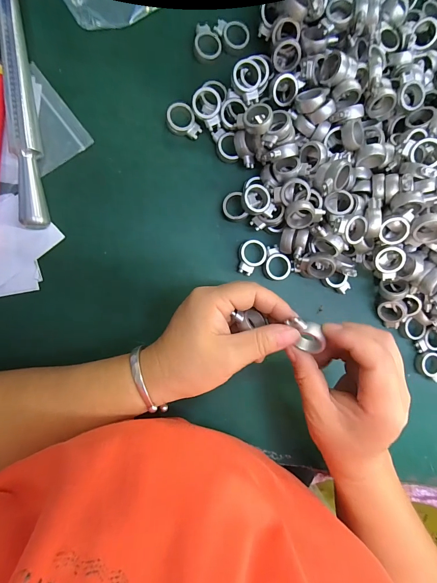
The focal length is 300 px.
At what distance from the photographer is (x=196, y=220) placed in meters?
0.29

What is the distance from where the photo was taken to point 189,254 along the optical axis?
0.29m

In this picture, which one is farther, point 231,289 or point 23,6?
point 23,6

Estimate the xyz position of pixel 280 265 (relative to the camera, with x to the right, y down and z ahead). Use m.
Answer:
(0.061, -0.026, 0.298)

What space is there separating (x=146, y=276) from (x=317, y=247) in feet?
0.54

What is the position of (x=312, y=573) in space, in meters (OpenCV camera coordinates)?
(0.053, 0.160, 0.171)

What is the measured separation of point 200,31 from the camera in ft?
0.92

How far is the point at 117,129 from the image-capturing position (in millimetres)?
273

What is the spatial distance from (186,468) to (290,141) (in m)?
0.27

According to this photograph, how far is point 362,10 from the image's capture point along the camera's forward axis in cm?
26.1

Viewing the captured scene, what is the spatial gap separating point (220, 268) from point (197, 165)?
101mm

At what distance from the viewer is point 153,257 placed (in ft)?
0.91

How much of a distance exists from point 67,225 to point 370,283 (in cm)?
30.3

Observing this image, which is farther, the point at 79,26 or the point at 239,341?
the point at 79,26

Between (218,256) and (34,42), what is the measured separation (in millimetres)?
239

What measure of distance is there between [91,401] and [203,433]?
0.08 m

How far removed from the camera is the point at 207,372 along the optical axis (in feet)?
0.66

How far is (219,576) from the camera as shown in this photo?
0.14m

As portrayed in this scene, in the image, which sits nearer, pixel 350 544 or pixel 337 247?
pixel 350 544

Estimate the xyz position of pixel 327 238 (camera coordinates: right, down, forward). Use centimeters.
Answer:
(9.8, -4.7, 27.1)

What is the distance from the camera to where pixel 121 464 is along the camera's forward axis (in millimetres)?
156
